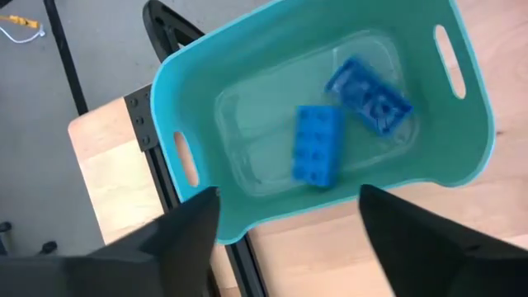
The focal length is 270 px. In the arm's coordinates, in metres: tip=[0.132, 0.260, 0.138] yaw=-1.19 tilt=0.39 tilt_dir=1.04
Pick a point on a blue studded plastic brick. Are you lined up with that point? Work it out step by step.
Blue studded plastic brick: pixel (319, 119)
Where the gripper would land: (313, 168)
Gap right in the picture ≈ 0.005 m
Gap up in the picture ≈ 0.040 m
Picture right, in the arm's axes = (cos(yaw), sin(yaw)) = (cos(-1.19), sin(-1.19)) = (0.372, -0.928)
Picture up, in the arm's axes = (-sin(yaw), cos(yaw)) = (0.928, 0.372)
Move = gap right × picture right + gap up × picture up = 0.005 × (0.372, -0.928) + 0.040 × (0.928, 0.372) = (0.039, 0.010) m
New position = tip + move = (0.132, 0.260) + (0.039, 0.010) = (0.171, 0.270) m
Distance to move = √(0.039² + 0.010²) = 0.040 m
Lined up (within 0.02 m)? 0.040 ≥ 0.02, so no
